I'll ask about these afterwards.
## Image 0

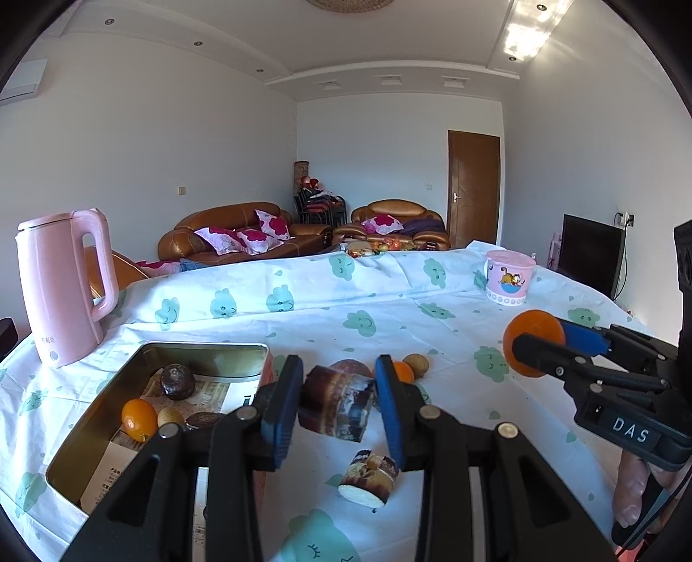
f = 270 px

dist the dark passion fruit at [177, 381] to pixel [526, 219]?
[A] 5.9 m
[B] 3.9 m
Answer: [B] 3.9 m
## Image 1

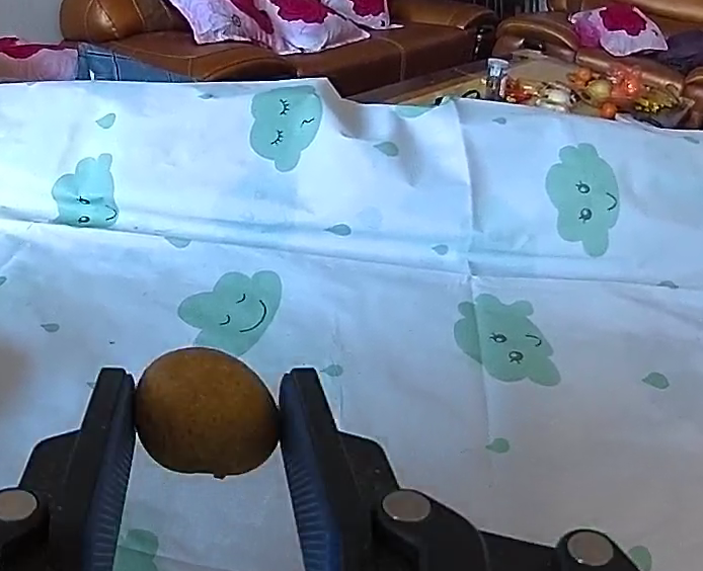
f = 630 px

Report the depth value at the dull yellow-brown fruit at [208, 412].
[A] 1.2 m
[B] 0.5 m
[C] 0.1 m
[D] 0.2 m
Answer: [C] 0.1 m
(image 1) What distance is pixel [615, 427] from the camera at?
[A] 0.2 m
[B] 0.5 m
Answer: [A] 0.2 m
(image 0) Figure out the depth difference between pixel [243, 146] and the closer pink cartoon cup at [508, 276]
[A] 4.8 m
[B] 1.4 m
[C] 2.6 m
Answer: [C] 2.6 m
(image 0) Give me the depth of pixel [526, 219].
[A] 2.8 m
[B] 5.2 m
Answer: [A] 2.8 m
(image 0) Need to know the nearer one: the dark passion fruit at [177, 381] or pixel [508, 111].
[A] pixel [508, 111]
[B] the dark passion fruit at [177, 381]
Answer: [B] the dark passion fruit at [177, 381]
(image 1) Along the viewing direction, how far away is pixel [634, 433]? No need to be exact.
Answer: 0.2 m
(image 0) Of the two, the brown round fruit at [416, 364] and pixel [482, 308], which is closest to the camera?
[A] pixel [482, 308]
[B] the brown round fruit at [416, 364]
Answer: [B] the brown round fruit at [416, 364]
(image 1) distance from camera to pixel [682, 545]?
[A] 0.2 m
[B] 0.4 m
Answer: [A] 0.2 m
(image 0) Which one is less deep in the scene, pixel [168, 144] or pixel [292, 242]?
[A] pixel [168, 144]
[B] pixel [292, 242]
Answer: [A] pixel [168, 144]
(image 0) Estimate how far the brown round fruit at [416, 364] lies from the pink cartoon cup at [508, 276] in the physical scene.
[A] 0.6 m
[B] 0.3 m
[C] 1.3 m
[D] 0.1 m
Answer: [B] 0.3 m
